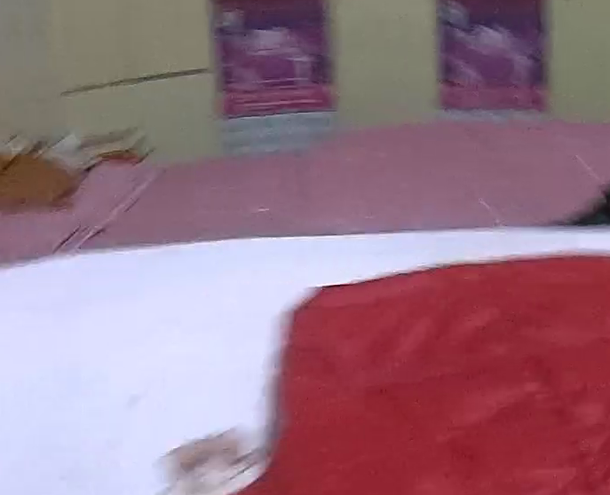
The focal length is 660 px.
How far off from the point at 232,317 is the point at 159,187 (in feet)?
4.303

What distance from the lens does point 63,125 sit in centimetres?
226.0

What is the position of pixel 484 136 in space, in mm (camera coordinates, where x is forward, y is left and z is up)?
(1704, -469, 307)

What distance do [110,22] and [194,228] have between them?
4.055ft

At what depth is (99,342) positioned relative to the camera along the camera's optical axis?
0.322 meters

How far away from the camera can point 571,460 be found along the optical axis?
170mm

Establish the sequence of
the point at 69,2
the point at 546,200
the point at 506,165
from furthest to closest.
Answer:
1. the point at 69,2
2. the point at 506,165
3. the point at 546,200

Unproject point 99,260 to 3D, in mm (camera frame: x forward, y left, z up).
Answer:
(417, 133, -5)

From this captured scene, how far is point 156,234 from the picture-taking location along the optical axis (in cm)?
129.9

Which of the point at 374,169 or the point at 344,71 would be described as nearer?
the point at 374,169

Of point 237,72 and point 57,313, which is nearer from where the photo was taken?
point 57,313

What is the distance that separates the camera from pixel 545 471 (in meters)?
0.169

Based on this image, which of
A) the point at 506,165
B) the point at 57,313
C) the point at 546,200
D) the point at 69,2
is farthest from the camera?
the point at 69,2

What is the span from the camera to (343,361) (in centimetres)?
23.4

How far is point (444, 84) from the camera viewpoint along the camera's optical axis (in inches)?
87.83

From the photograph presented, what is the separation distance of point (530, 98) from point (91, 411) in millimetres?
2237

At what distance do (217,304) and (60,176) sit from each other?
4.402 ft

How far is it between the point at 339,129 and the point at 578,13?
3.134 ft

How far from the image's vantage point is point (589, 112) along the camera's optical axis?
7.348 feet

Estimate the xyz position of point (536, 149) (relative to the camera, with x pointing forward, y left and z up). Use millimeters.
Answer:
(1578, -571, 261)

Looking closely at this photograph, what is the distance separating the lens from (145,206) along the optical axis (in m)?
1.476

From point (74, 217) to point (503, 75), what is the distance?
1.533 m

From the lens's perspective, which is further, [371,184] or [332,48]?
[332,48]
